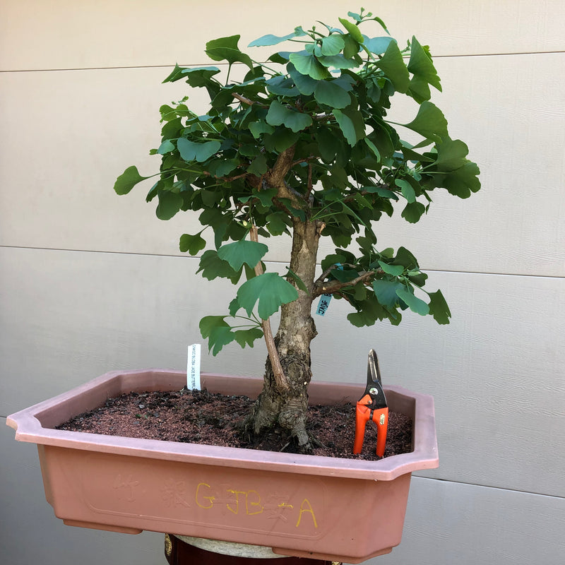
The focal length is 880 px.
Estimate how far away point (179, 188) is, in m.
1.462
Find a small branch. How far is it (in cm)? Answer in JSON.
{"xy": [269, 332], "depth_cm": 147.6}
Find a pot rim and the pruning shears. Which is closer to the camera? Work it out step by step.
Pot rim: at (215, 454), depth ≈ 134.5 cm
Pruning shears: at (371, 408), depth ≈ 148.3 cm
Comparison: 134.5 < 148.3
Answer: pot rim
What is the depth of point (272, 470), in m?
1.327
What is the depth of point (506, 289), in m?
2.046
